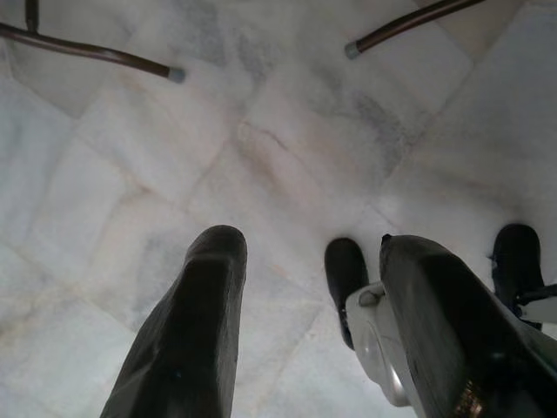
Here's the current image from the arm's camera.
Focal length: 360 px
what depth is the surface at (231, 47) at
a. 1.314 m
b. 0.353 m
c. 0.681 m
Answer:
c. 0.681 m
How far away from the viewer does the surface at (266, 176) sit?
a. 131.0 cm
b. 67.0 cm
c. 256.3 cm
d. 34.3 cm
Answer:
b. 67.0 cm
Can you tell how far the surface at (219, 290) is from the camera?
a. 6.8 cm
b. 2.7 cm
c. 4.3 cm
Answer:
a. 6.8 cm
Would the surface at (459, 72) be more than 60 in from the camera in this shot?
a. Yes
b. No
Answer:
b. No
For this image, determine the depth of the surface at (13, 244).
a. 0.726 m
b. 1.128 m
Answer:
a. 0.726 m
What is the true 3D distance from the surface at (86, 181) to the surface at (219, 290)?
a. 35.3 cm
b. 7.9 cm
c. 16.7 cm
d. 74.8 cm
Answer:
d. 74.8 cm
